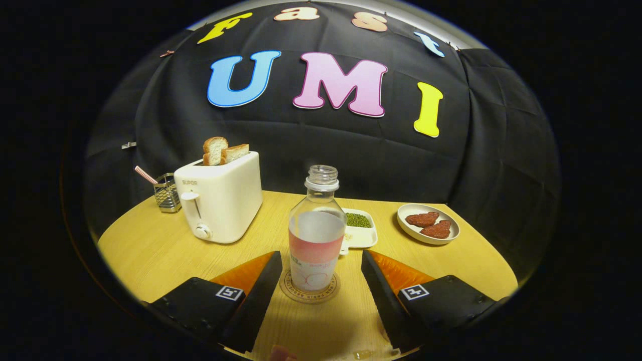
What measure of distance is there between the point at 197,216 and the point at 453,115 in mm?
1090

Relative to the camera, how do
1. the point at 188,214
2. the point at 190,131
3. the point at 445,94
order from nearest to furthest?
the point at 188,214 → the point at 190,131 → the point at 445,94

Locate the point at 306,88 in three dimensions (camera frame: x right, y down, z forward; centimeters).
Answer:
(-6.3, -39.9, 47.8)

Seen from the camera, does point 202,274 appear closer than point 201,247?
Yes

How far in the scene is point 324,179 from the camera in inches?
5.14

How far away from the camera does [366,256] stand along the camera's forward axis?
0.13m

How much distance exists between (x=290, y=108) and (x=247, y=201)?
0.40m

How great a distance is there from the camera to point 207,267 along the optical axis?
0.19 metres

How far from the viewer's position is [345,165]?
0.62m

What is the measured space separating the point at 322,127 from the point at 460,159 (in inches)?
31.79

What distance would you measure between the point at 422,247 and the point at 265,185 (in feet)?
1.87

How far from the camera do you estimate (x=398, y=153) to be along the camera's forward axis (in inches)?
24.69

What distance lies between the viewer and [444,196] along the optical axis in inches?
30.46

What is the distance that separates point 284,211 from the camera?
42.6 centimetres

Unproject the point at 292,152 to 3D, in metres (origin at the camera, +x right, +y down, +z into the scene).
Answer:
(-0.114, -0.142, 0.570)

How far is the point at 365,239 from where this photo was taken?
1.062ft

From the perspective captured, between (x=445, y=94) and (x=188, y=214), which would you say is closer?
(x=188, y=214)

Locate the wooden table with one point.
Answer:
[151, 251]
